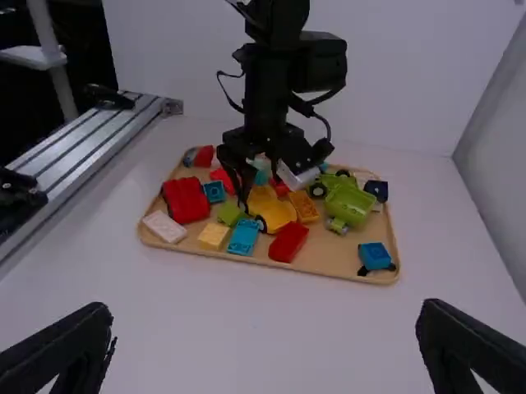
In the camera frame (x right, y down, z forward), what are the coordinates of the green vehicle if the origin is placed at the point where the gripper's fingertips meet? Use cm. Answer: (13.1, -2.9, 40.2)
